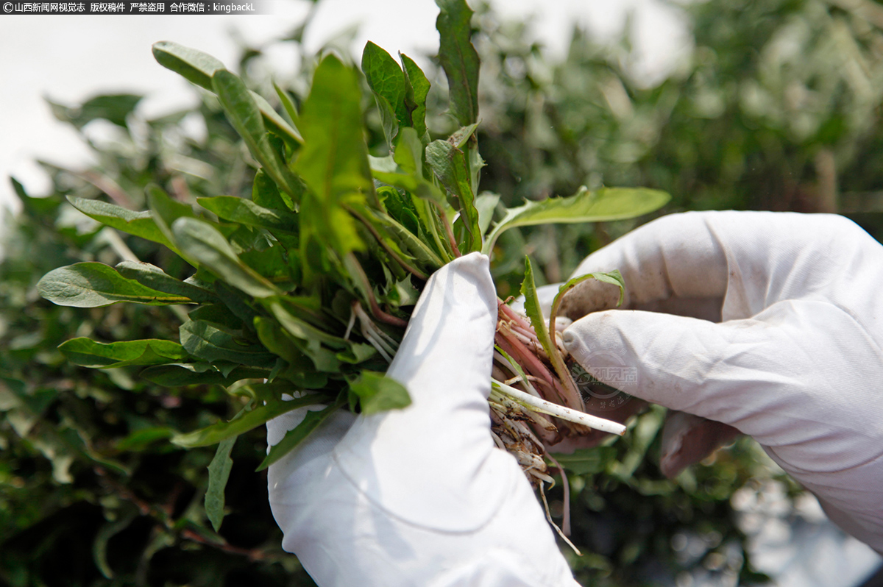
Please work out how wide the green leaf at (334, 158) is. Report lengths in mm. The green leaf at (334, 158) has a width of 15 millimetres.
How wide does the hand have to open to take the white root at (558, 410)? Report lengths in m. To fit around the white root at (558, 410), the fingers should spread 0.004 metres.
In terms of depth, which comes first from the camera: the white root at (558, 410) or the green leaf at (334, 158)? Of the white root at (558, 410) and the green leaf at (334, 158), the one in front from the camera's view is the green leaf.
